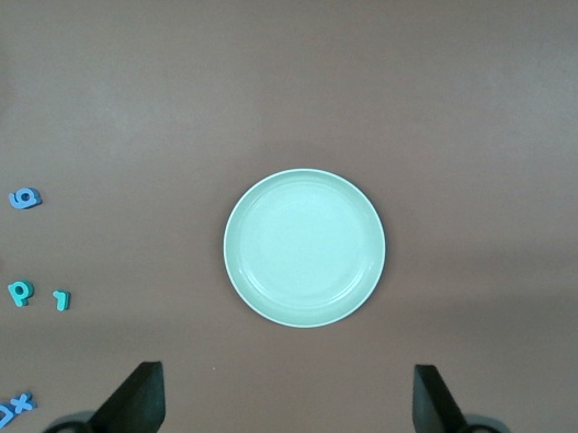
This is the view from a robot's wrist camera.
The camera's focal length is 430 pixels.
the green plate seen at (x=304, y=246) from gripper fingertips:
0.378 m
